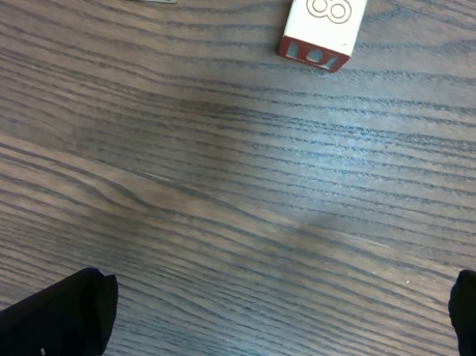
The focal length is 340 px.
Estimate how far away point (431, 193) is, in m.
0.176
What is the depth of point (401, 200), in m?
0.175
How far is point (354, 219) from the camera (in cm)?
17.5
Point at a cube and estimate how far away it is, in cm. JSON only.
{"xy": [328, 7], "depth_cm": 13.9}
